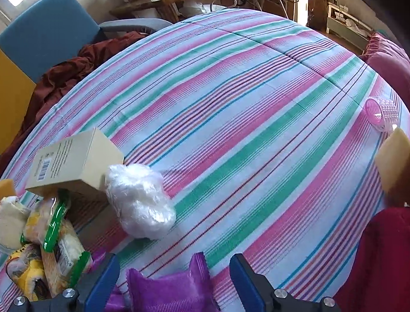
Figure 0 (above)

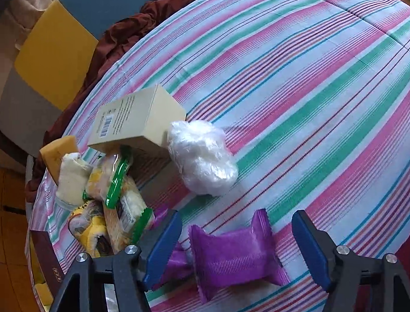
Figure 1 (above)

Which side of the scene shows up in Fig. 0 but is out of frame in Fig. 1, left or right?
right
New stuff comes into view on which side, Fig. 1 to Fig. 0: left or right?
right
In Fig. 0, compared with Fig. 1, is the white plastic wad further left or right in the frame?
left
